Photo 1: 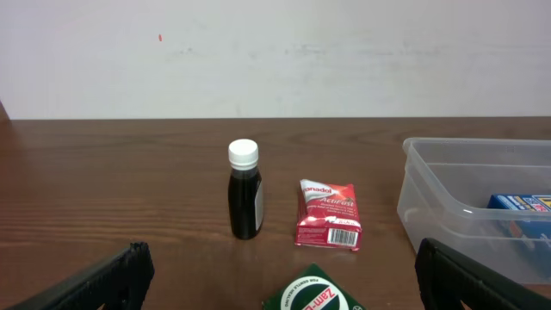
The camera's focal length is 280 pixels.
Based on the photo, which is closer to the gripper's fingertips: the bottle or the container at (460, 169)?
The bottle.

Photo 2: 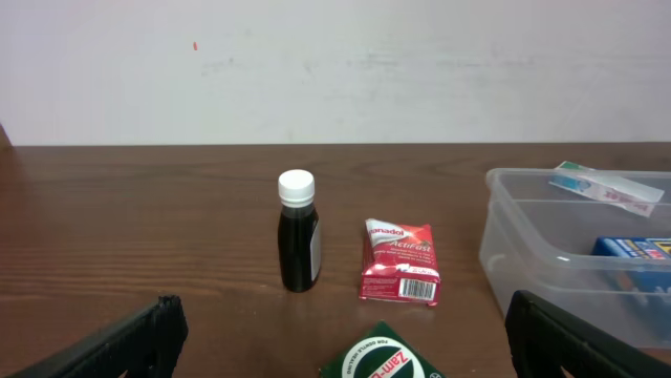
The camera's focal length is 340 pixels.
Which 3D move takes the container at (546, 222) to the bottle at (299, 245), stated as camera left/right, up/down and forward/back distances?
Left by 0.230 metres, down by 0.017 metres and back by 0.026 metres.

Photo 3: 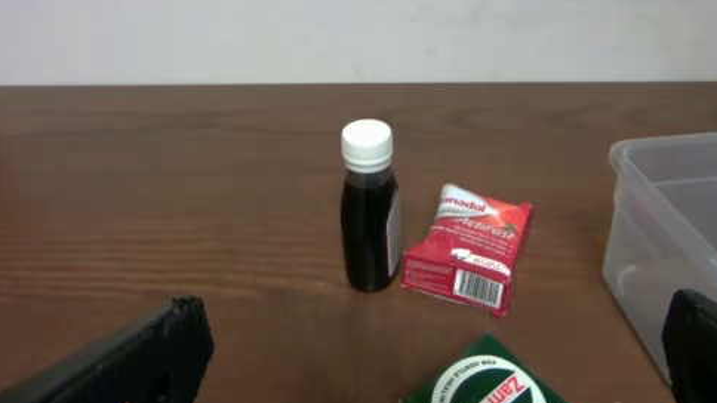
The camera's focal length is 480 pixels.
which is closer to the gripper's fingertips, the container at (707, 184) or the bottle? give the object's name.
The bottle.

